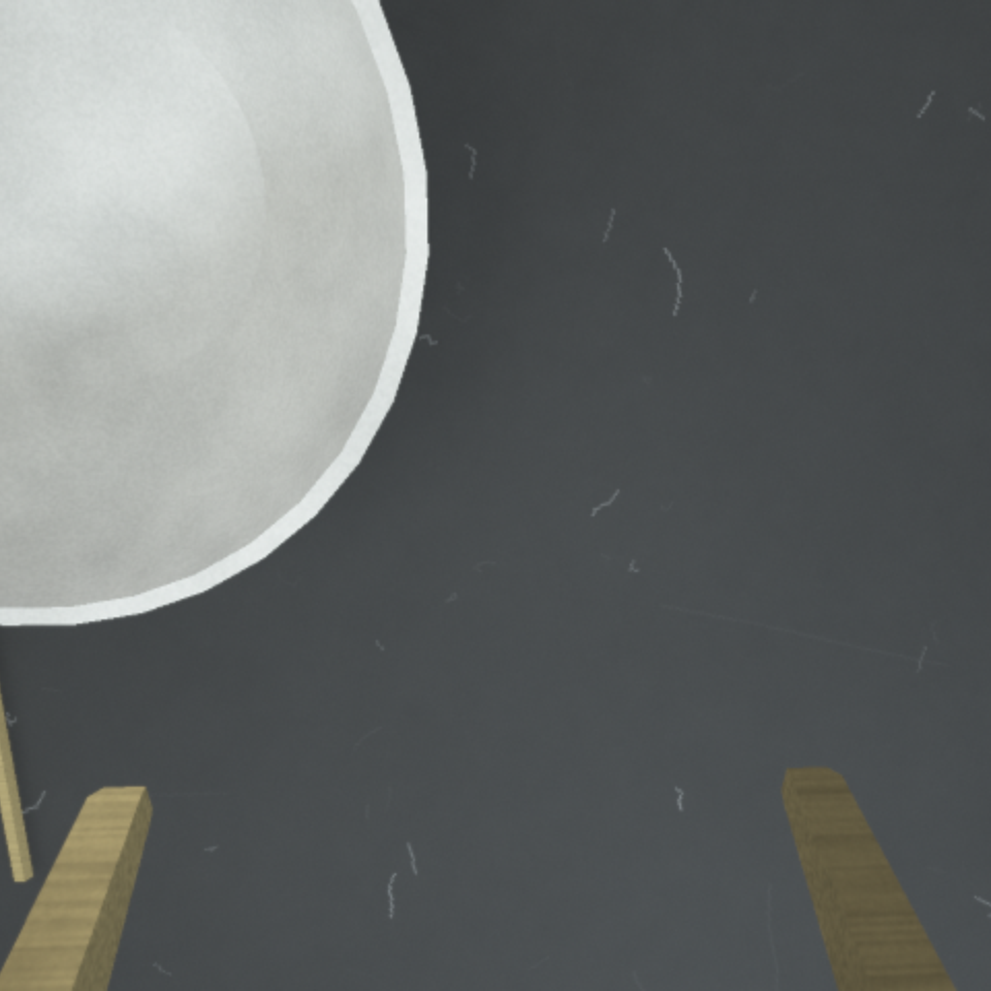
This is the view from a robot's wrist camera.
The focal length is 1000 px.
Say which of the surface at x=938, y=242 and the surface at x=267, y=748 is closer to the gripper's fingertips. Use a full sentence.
If you compare the surface at x=938, y=242 and the surface at x=267, y=748, the one nearest the gripper jaws is the surface at x=267, y=748.
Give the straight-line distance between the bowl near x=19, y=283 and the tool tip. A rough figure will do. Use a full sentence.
Measured at the fingertips, my distance to the bowl near x=19, y=283 is 0.12 m.
